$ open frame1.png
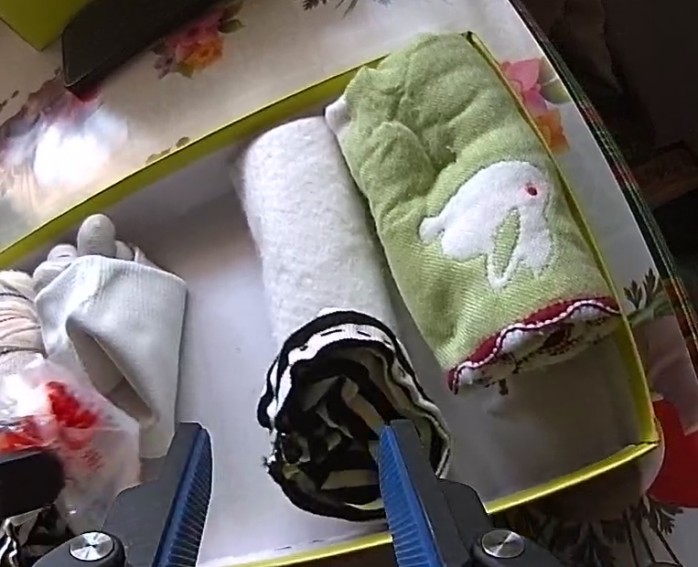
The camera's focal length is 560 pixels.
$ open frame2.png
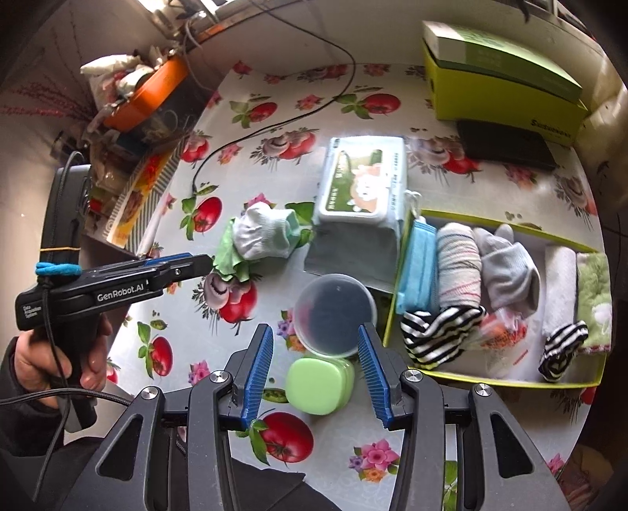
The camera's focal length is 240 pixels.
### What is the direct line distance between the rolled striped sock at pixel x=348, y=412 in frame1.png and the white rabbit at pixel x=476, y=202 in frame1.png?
6.8 centimeters

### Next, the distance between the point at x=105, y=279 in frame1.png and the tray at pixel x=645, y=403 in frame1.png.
17.5 centimeters

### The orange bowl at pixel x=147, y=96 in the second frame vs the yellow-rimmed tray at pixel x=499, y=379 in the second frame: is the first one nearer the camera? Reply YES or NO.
NO

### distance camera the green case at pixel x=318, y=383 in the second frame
17.9 centimeters

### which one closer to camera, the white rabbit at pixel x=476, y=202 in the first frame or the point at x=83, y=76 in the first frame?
the white rabbit at pixel x=476, y=202 in the first frame

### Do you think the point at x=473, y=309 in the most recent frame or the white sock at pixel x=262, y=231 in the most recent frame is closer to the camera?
the point at x=473, y=309 in the most recent frame

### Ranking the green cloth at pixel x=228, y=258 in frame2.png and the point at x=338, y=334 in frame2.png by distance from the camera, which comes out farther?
the green cloth at pixel x=228, y=258 in frame2.png

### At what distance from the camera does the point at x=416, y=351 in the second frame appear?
18.3 centimeters

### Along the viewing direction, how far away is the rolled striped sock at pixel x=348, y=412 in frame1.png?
14.9 centimeters

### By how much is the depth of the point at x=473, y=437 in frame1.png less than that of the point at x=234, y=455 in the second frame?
6.1 centimeters

